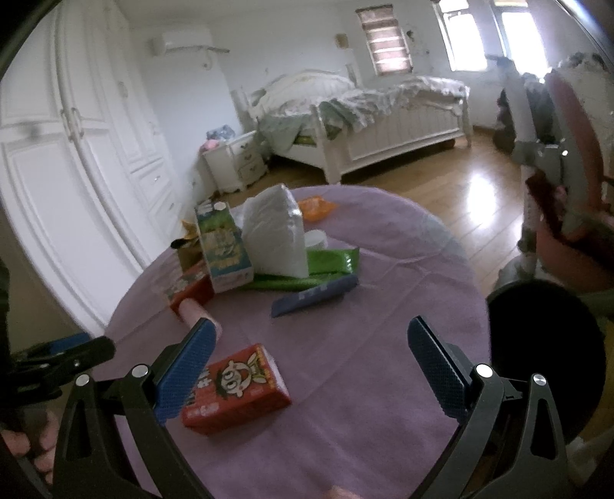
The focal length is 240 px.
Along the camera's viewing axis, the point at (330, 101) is 1.40 metres out.
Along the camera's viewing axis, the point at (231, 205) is 2.25 metres out.
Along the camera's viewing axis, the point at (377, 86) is 3.03 metres out.
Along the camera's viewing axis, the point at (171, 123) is 1.96 metres out.
